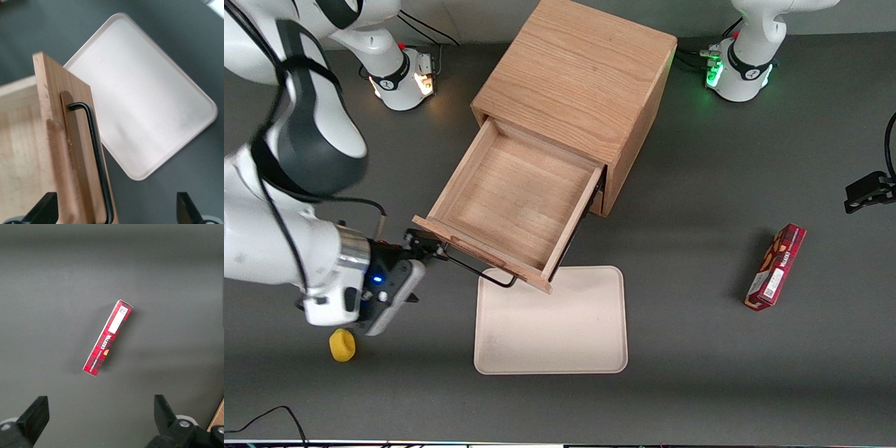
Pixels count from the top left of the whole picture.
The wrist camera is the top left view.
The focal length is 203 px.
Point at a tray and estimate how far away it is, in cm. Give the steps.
Pixel: (141, 94)
Edge pixels: (87, 40), (180, 149)
Apparent size = sqrt((180 - 87)^2 + (149 - 40)^2) = 143 px
Actual size ≈ 39.7 cm
Distance = focal length * actual size / apparent size = 203 * 39.7 / 143 = 56.4 cm
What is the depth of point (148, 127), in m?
0.518
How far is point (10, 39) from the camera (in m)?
0.655
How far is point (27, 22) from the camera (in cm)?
64.3
